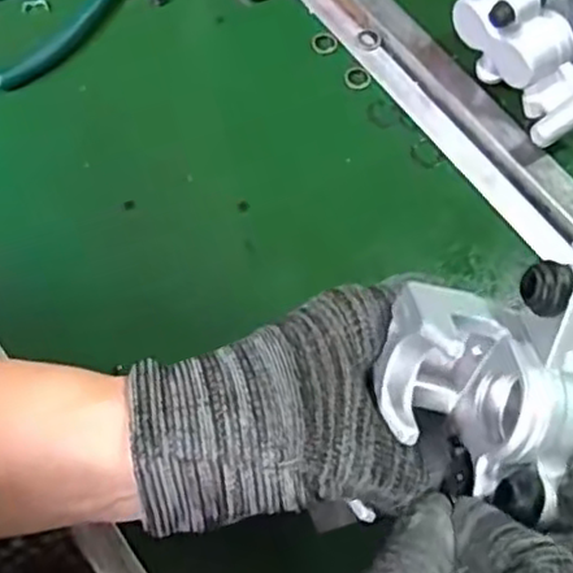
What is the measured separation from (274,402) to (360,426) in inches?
1.08

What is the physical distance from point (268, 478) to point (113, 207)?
0.751 feet

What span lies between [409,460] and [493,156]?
24.3 cm

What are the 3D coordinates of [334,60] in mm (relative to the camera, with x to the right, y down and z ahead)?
(29, -135, 462)

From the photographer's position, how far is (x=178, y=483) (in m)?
0.24

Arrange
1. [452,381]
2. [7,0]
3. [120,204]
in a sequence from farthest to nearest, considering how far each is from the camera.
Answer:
1. [7,0]
2. [120,204]
3. [452,381]

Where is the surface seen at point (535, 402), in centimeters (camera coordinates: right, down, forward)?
(7.6, 3.6, 23.7)

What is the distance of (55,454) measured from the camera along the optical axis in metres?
0.24

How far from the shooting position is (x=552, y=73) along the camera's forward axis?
1.351 ft

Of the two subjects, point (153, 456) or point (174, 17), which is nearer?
point (153, 456)

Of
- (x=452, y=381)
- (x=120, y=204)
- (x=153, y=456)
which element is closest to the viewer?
(x=153, y=456)

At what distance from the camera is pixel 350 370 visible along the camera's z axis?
0.825 feet

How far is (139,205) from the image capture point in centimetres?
42.4

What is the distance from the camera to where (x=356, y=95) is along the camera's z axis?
453mm

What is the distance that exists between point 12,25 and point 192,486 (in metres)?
0.34

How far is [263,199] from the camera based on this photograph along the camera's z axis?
1.405 feet

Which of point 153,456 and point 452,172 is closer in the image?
point 153,456

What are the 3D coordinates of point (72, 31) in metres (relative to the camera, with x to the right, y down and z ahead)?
(-0.124, -0.148, 0.461)

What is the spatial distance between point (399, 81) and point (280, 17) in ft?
0.28

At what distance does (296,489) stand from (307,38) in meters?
0.31

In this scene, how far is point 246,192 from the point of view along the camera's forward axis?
428 mm

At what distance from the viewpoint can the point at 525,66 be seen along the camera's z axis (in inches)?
15.96
